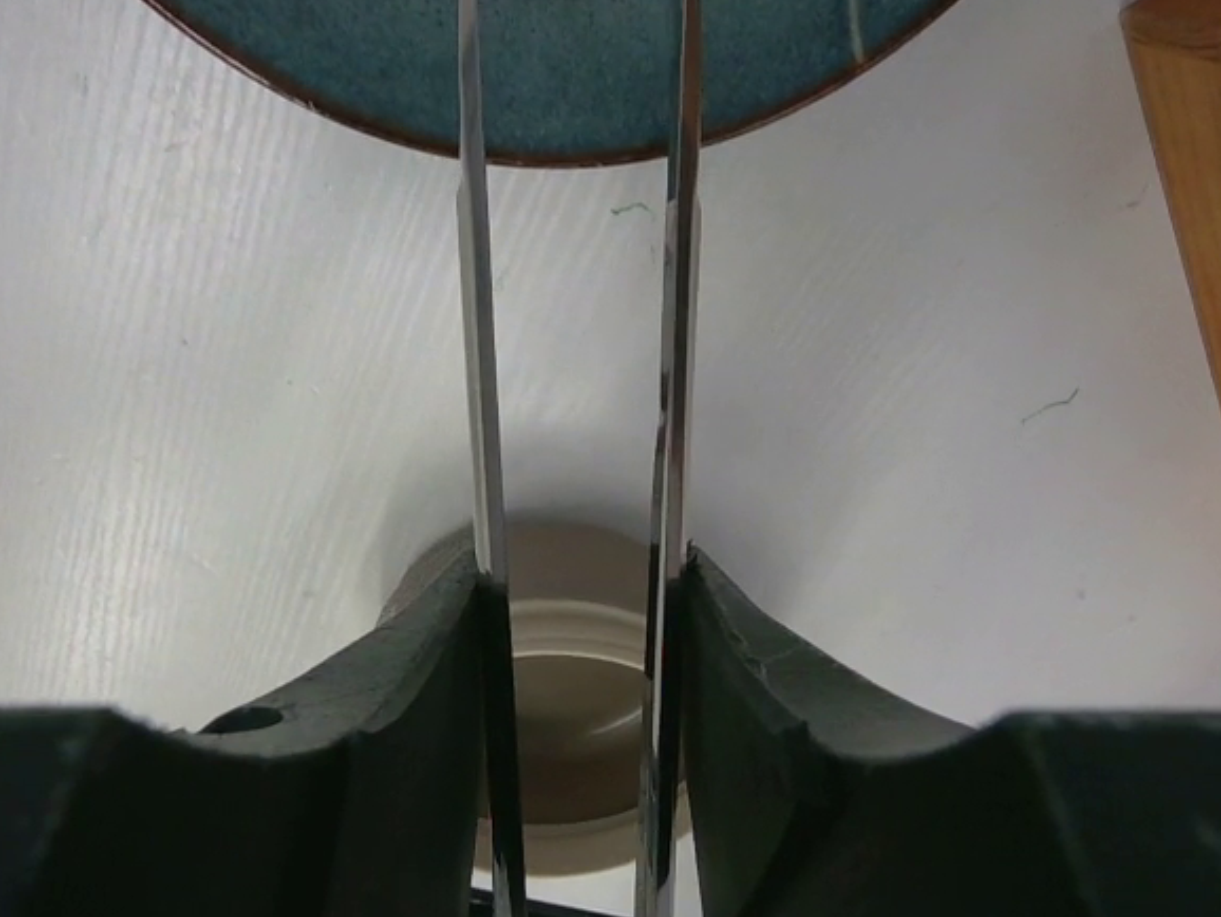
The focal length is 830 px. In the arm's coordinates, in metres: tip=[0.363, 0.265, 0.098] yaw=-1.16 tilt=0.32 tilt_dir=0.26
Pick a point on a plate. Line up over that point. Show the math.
Plate: at (554, 79)
Spot straight below the gripper: (569, 354)
Error right in the image ≈ -0.003 m
Error up in the image ≈ 0.070 m
Image right, in the arm's axes = (cos(yaw), sin(yaw)) = (cos(-1.16), sin(-1.16)) = (0.399, -0.917)
Image up, in the arm's axes = (-sin(yaw), cos(yaw)) = (0.917, 0.399)
Move = error right × image right + error up × image up = -0.003 × (0.399, -0.917) + 0.070 × (0.917, 0.399) = (0.063, 0.031) m
Goal = tip + move = (0.363, 0.265) + (0.063, 0.031) = (0.426, 0.296) m
Length of the move = √(0.063² + 0.031²) = 0.070 m
Lined up already (within 0.02 m)? 0.070 ≥ 0.02, so no
